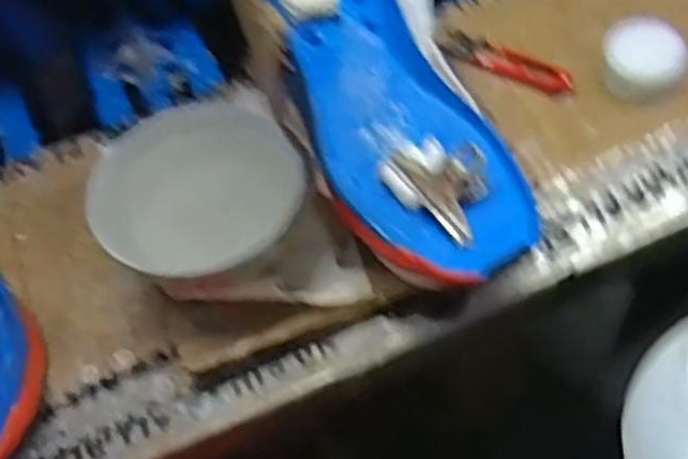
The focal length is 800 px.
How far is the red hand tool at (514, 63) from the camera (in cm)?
53.0
